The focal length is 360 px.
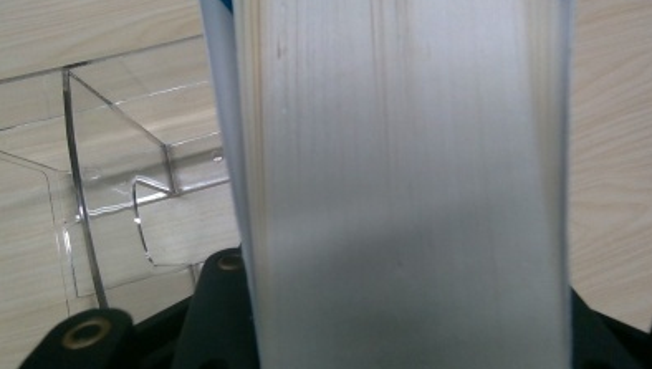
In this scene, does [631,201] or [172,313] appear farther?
[631,201]

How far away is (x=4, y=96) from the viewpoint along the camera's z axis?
0.531 ft

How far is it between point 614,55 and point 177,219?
1.344ft

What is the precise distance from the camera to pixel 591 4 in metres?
0.337

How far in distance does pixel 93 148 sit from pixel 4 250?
9.7cm

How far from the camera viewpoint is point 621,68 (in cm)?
32.5

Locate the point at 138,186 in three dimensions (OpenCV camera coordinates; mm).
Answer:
(-147, 1, 279)

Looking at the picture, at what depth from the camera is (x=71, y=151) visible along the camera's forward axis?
6.17 inches

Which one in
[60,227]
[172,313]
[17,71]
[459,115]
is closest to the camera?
[459,115]

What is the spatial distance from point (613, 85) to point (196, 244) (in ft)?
1.265

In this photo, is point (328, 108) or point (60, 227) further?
point (60, 227)

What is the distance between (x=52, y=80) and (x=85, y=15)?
204 millimetres

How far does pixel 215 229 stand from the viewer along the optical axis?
0.910 ft

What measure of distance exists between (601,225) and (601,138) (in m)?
0.077

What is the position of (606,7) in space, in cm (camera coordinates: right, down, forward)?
(26.5, -16.7, 33.7)

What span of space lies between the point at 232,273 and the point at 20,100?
0.162 meters

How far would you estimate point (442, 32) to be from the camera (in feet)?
0.188

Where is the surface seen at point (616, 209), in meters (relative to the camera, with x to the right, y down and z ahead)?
(0.244, 0.021, 0.301)

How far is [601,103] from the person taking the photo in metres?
0.318

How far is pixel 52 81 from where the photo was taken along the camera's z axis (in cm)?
16.0

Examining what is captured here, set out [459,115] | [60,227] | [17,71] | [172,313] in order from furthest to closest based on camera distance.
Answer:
1. [17,71]
2. [60,227]
3. [172,313]
4. [459,115]

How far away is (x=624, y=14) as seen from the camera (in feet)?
1.106

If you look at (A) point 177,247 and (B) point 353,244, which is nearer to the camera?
(B) point 353,244
